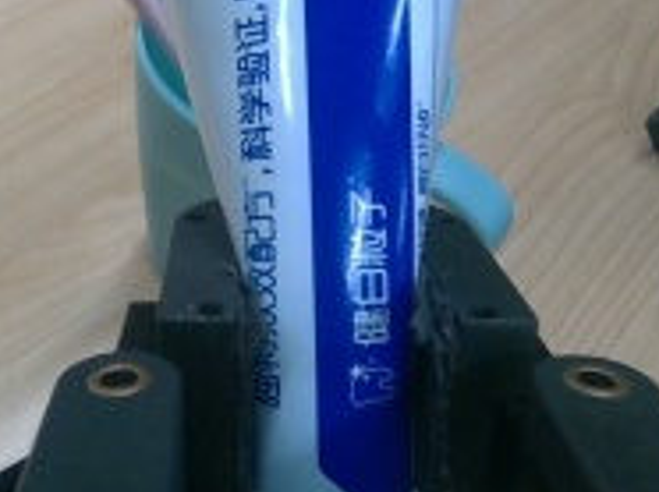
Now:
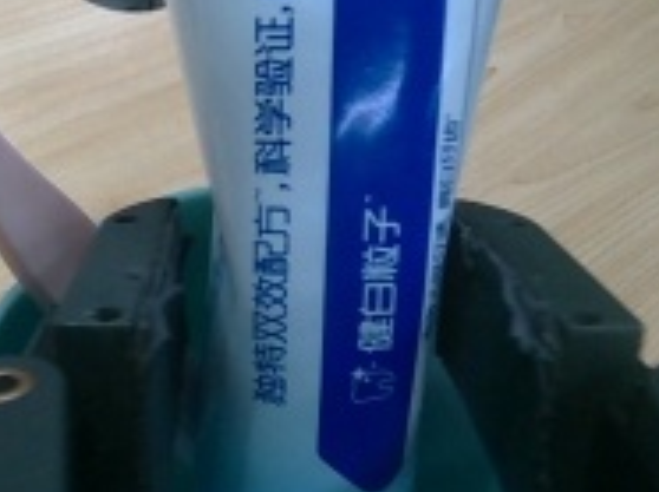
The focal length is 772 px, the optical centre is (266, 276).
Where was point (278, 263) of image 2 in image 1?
moved
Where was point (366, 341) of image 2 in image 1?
moved
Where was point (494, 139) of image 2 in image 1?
out of view
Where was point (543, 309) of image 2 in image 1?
on the gripper
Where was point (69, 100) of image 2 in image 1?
out of view
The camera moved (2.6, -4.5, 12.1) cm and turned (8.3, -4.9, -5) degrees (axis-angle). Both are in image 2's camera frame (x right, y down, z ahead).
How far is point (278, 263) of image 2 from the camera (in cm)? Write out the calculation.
Same point in image 1: it moved, so can't triangulate
Estimated depth ≈ 7.3 cm
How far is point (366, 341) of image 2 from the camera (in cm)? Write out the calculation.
Same point in image 1: it moved, so can't triangulate
Estimated depth ≈ 7.5 cm
